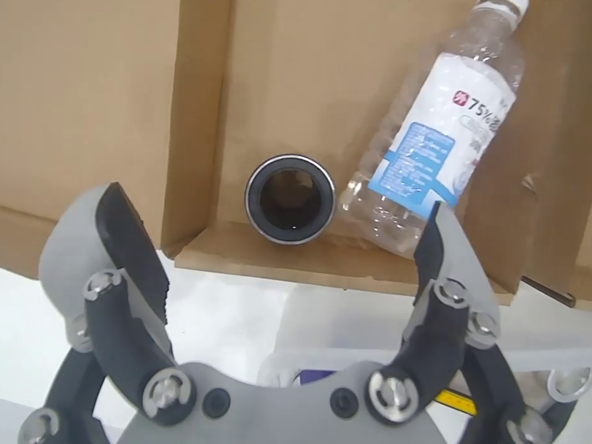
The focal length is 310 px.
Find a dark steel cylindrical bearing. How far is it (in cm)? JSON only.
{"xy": [290, 192], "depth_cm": 23.2}
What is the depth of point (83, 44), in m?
0.184
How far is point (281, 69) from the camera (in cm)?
22.7
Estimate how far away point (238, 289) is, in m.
0.250
